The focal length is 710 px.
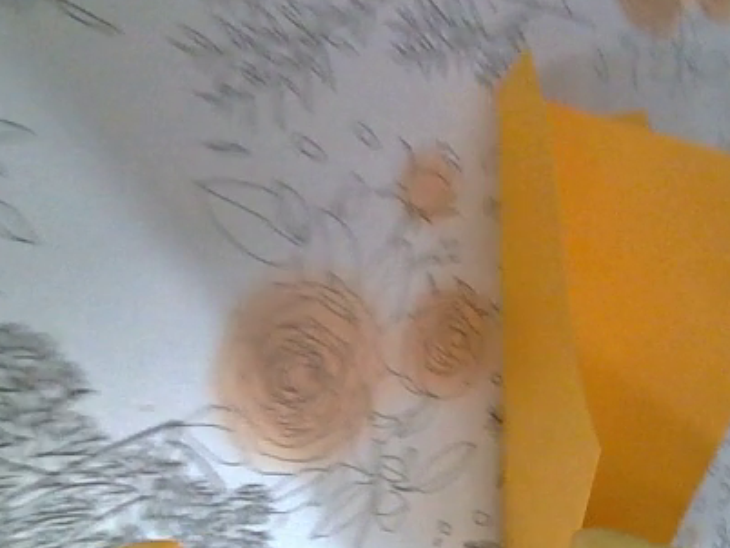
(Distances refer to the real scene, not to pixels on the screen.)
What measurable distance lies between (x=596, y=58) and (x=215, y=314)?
0.458ft

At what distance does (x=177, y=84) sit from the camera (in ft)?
0.44

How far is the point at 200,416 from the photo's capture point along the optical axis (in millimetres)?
137

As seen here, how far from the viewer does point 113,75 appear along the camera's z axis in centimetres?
12.7

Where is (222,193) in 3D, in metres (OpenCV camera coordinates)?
(-0.028, -0.016, 0.140)

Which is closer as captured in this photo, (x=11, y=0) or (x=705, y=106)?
(x=11, y=0)

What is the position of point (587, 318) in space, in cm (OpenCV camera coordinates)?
(6.3, 1.3, 19.9)

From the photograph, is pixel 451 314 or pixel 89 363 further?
pixel 451 314

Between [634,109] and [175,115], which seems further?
[634,109]

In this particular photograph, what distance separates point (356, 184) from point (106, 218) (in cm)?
5.6

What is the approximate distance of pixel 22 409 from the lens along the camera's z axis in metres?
0.12

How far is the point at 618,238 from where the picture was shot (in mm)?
197

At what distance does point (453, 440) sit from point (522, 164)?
7.1 cm

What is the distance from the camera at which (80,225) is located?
12.4 cm

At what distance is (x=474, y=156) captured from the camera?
18.0 centimetres

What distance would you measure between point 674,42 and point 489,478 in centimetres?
15.5

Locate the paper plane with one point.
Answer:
(649,293)

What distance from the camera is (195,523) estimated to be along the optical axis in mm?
136
